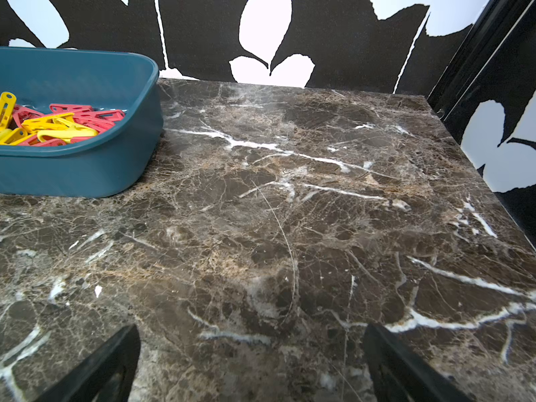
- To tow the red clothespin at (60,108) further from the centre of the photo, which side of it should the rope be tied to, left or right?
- left
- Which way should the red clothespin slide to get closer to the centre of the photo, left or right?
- right
